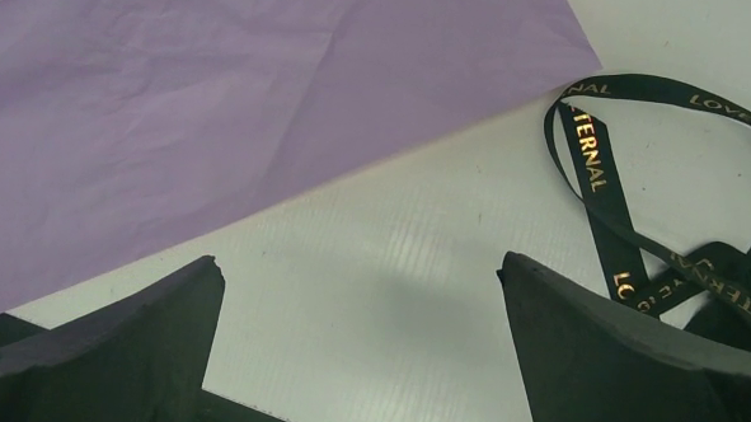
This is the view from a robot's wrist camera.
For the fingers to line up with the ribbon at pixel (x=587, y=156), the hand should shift 14.4 cm right.
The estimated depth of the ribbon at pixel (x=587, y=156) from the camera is 31.9 cm.
